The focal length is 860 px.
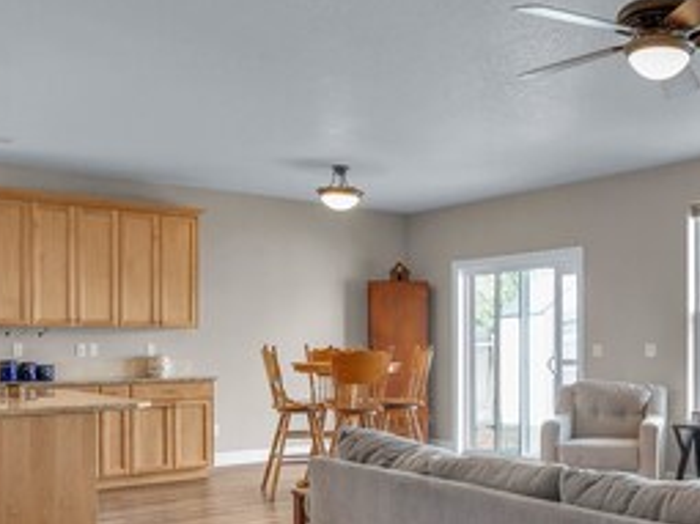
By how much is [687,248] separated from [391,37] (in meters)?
3.52

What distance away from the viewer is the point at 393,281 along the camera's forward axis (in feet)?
30.4

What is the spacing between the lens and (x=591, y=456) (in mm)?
5945

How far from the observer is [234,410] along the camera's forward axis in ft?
28.3

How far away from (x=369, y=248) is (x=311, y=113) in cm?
391

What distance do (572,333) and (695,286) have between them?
4.90ft

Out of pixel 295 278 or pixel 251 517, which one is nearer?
pixel 251 517

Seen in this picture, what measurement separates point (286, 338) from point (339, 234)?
4.08ft

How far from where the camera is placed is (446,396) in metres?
9.14

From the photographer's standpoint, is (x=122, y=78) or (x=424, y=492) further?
(x=122, y=78)

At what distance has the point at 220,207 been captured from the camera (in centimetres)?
877

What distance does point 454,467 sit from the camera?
2867 mm

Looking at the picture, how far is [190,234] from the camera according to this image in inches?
323

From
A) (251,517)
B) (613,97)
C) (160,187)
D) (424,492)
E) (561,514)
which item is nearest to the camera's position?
(561,514)

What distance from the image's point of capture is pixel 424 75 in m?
4.83

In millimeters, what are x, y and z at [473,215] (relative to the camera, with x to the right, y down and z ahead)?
(1318, -479, 8934)

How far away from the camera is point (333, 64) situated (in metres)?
4.73

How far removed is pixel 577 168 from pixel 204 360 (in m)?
3.95

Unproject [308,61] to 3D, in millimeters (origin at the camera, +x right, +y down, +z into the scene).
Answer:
(-176, -1034, 4718)

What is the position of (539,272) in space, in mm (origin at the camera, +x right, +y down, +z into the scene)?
(1873, 109, 8247)

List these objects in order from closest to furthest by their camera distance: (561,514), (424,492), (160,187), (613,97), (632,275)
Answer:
(561,514) → (424,492) → (613,97) → (632,275) → (160,187)

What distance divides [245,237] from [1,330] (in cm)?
228

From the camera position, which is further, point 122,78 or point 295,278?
point 295,278
